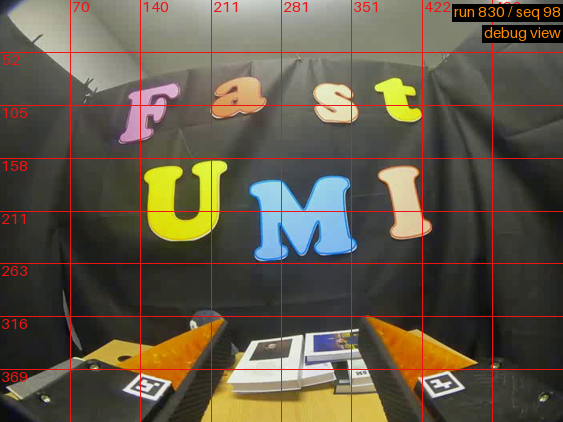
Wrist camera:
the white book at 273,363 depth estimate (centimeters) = 54
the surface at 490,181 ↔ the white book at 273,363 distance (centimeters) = 100
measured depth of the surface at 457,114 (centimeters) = 91
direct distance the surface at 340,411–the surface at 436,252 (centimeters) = 74
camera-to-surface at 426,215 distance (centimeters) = 89
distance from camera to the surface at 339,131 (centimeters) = 99
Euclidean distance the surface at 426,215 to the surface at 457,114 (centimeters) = 57
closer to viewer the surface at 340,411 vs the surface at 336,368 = surface at 340,411
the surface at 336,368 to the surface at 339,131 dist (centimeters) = 95
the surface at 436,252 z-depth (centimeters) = 86
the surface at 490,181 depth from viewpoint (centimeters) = 74
